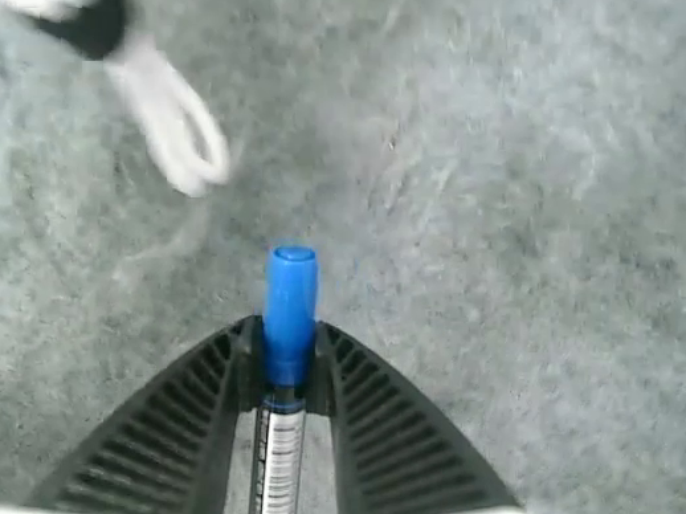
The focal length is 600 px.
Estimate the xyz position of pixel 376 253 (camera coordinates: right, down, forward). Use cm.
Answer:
(1.4, -0.1, 24.0)

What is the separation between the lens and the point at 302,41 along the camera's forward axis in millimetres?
238

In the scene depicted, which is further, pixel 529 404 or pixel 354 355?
pixel 529 404

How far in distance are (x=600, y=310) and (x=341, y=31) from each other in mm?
150

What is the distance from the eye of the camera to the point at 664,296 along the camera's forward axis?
0.774 ft

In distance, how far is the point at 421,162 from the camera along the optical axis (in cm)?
23.8

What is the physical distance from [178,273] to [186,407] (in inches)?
5.81

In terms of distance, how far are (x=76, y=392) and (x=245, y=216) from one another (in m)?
0.102

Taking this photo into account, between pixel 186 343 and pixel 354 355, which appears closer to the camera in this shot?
pixel 354 355

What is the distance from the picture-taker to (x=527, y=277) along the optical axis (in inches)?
9.36

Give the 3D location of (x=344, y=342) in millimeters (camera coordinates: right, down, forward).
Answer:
(0, 18, 125)

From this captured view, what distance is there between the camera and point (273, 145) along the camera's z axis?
0.787ft

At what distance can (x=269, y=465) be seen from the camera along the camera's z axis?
12.9 centimetres

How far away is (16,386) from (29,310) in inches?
1.26

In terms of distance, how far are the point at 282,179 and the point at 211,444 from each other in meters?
0.157

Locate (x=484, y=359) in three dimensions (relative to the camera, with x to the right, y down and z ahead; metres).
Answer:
(0.056, 0.041, 0.239)

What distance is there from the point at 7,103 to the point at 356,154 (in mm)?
147

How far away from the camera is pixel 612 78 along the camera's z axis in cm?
23.5

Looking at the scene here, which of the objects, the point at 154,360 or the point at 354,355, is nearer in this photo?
the point at 354,355

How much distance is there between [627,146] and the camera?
0.235 m

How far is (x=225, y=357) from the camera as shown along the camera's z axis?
0.400 ft
